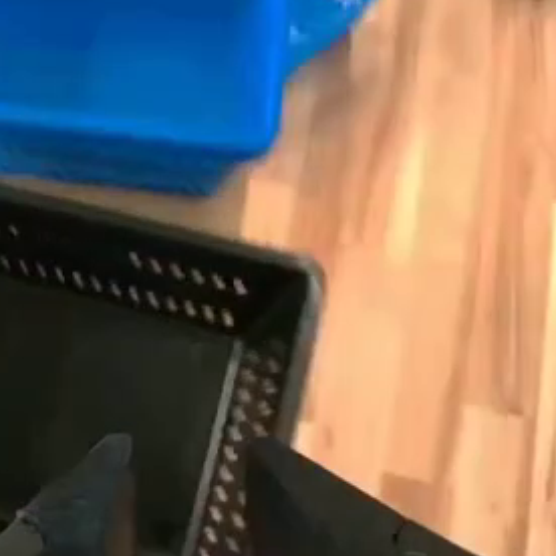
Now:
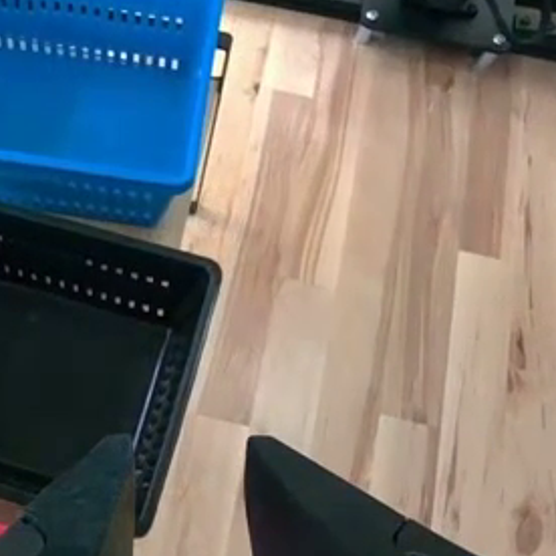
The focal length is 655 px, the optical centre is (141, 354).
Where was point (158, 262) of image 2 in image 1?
[234, 265]
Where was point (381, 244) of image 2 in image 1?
[463, 199]
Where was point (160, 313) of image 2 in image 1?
[228, 322]
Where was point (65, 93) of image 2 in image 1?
[87, 25]
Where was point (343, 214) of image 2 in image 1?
[416, 163]
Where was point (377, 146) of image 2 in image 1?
[455, 77]
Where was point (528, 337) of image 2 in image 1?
out of view
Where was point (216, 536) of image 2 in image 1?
out of view
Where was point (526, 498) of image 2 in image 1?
out of view
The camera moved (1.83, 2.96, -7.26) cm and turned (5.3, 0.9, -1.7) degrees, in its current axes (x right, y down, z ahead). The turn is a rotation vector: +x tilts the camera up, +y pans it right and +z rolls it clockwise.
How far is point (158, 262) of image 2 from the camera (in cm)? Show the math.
Same point in image 1: (234, 265)
Lens distortion: small
Corrected for the turn = (234, 265) rotated by (-5.3, -0.9, 1.7) degrees = (224, 329)
Disparity in y = 329 - 262 = 67 px
Pixels from centre = 329 - 354 = -25 px
Depth = (focal length * move down - pixels from centre * move ahead) / disparity = (655 * 2.96 - (-25) * (-7.26)) / 67 = (1938.8 - 181.5) / 67 = 1757.3 / 67 = 26.2 cm
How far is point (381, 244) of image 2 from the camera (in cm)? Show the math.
Same point in image 1: (463, 199)
Lens distortion: small
Corrected for the turn = (463, 199) rotated by (-5.3, -0.9, 1.7) degrees = (449, 272)
Disparity in x = 449 - 381 = 68 px
Pixels from centre = 449 - 141 = 308 px
Depth = (focal length * move right - pixels from centre * move ahead) / disparity = (655 * 1.83 - 308 * (-7.26)) / 68 = (1198.65 - (-2236.08)) / 68 = 3434.73 / 68 = 50.5 cm
